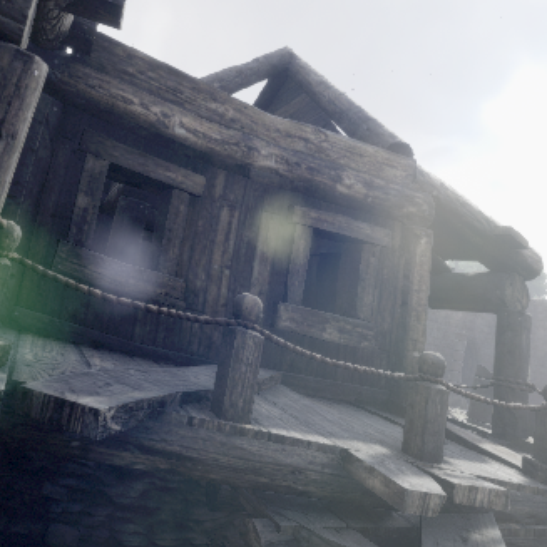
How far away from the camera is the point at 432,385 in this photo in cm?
403

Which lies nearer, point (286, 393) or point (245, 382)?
point (245, 382)

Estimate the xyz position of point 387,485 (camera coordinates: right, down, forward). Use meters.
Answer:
(0.62, 1.18, 3.16)

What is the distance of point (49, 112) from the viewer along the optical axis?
16.1 feet

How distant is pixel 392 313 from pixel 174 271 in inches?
109

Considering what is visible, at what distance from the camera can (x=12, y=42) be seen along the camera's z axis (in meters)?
2.89

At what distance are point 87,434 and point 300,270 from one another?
3904mm

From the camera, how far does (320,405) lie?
5.36m

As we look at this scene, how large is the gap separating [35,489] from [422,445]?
338 cm

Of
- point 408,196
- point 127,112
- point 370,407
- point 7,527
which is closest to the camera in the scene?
point 7,527

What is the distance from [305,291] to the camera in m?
8.45

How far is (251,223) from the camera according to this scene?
19.4 ft

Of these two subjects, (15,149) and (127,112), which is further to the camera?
(127,112)

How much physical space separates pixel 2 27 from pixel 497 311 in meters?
7.17

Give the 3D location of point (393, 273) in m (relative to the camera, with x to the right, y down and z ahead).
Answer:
(1.42, -0.02, 6.72)

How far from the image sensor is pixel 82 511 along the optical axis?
496 centimetres

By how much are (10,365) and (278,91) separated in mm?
9606

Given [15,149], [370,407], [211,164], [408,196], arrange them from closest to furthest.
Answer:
[15,149]
[211,164]
[370,407]
[408,196]

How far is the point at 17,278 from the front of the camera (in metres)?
4.71

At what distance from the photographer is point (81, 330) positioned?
498 cm

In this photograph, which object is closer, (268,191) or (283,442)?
(283,442)

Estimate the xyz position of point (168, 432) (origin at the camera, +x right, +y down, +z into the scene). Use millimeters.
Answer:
(-608, 890, 3026)

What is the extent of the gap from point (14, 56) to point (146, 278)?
2772 mm
